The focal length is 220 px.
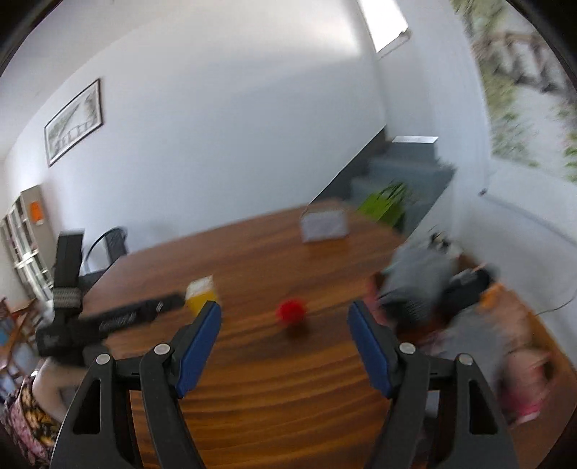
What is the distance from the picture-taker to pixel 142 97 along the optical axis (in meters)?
1.389

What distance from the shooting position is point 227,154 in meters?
1.723

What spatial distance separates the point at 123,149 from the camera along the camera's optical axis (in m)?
1.557

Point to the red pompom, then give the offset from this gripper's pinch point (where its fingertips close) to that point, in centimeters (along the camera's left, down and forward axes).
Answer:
(291, 311), offset (-1.0, 5.1, 15.9)

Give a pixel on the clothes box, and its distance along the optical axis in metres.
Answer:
(469, 307), 0.147 metres

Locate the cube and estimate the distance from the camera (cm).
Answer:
[201,293], 34.7 cm

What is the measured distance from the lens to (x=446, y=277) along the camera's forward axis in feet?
0.592

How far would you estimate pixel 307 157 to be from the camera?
1.802 m

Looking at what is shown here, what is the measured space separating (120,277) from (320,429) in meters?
0.727

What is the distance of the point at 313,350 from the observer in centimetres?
25.4

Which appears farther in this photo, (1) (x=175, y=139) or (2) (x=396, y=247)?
(1) (x=175, y=139)

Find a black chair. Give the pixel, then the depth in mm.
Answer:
[108,245], 1671 mm

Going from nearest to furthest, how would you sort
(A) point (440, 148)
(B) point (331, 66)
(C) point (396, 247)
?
1. (C) point (396, 247)
2. (A) point (440, 148)
3. (B) point (331, 66)

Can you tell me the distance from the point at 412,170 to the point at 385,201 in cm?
37.6

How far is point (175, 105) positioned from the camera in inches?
58.25

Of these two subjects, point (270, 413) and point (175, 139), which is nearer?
point (270, 413)

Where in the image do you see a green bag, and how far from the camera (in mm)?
(386,204), 1145 mm

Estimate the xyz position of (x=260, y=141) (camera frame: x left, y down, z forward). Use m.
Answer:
(0.194, -0.879, 1.706)

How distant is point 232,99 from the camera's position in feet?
5.007

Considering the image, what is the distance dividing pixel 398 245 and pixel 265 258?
0.990 ft

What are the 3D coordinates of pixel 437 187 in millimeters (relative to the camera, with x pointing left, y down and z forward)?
(-936, -357, 1077)

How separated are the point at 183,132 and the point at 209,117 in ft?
0.846
